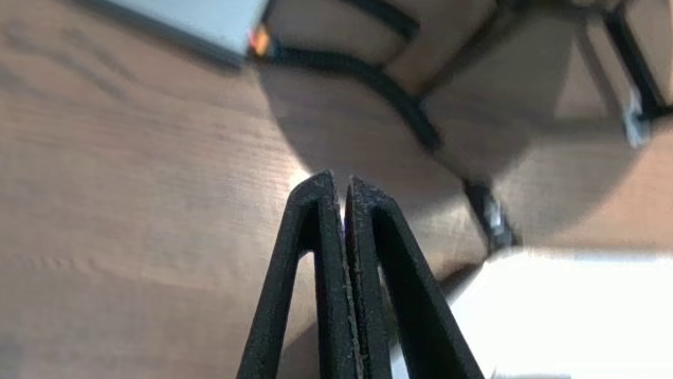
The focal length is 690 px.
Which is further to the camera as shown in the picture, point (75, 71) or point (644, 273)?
point (75, 71)

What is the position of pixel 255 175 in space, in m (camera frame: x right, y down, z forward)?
(-0.097, -0.016, 0.811)

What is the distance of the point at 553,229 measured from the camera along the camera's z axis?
2.878 ft

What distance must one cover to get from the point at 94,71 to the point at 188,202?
191 mm

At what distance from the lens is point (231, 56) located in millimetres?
797

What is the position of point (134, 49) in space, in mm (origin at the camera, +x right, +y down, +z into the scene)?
(-241, -167, 810)

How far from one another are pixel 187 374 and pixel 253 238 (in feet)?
0.561

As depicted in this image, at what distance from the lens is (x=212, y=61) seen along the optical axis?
82.8cm

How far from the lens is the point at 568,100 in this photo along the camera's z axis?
2.994 feet

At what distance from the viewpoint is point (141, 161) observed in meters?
0.787

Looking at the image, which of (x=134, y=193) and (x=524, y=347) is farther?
(x=134, y=193)

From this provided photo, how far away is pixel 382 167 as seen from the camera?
2.760ft

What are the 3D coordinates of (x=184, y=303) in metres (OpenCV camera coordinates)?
(-0.174, 0.130, 0.768)

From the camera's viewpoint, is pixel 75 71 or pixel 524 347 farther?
pixel 75 71

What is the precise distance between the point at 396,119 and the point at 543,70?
211 millimetres

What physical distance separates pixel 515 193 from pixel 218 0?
1.405 feet

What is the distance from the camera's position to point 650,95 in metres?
0.882

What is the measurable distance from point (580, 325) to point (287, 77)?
0.449 meters

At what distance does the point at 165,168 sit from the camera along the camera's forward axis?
792 mm

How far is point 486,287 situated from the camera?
1.833 feet

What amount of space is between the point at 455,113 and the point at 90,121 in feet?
1.457
